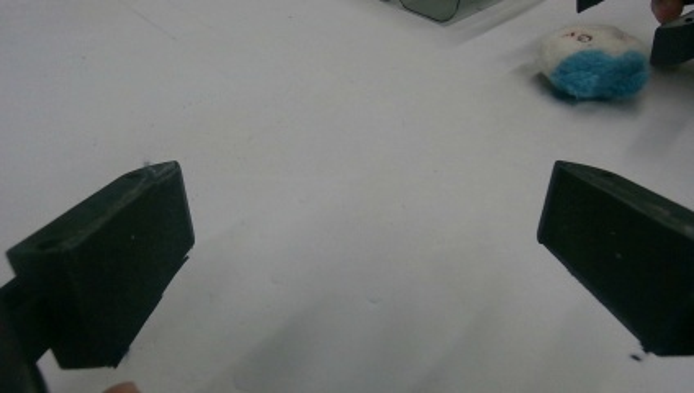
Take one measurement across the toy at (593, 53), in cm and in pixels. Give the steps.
Physical size ~ 4.6 cm
Edges: (593, 25), (593, 99)
Size in the image = 99 - 25 = 74 px
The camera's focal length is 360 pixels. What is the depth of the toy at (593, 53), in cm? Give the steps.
Depth = focal length * physical size / size in the image = 360 * 4.6 / 74 = 22.4 cm
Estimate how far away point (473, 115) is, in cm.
21.3
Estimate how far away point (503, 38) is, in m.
0.291
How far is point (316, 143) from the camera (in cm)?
18.7
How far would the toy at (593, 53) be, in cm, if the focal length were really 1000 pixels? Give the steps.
Depth = focal length * physical size / size in the image = 1000 * 4.6 / 74 = 62.2 cm
